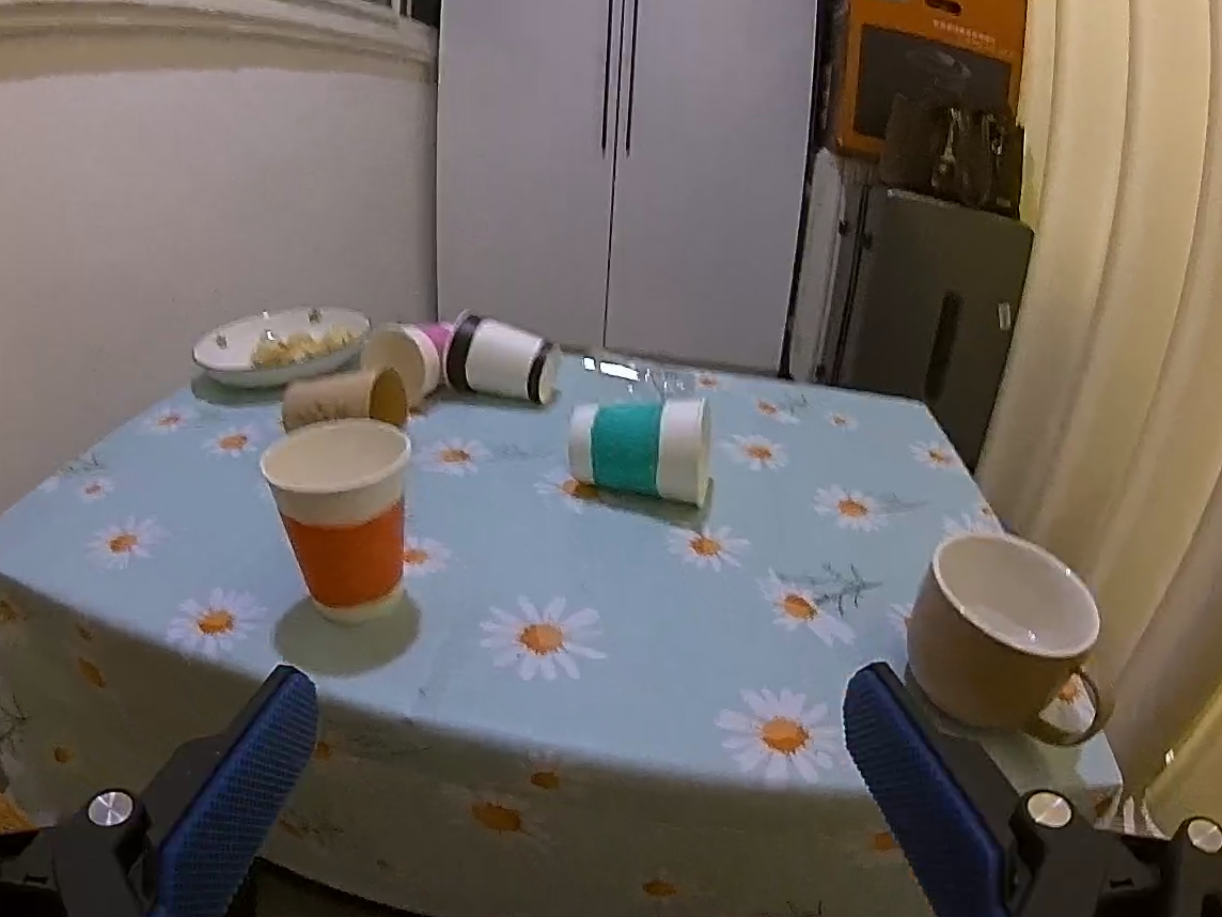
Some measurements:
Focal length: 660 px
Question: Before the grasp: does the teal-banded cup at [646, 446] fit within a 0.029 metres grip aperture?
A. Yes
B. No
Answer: B.

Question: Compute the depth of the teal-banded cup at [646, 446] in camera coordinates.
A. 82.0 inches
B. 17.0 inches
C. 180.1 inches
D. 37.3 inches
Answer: B.

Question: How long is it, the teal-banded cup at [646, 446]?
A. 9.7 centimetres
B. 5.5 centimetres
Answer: A.

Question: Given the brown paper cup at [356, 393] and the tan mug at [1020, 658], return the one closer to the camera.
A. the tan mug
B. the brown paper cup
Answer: A.

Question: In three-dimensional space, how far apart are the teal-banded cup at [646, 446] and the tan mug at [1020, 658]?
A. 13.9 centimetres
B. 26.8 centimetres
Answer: B.

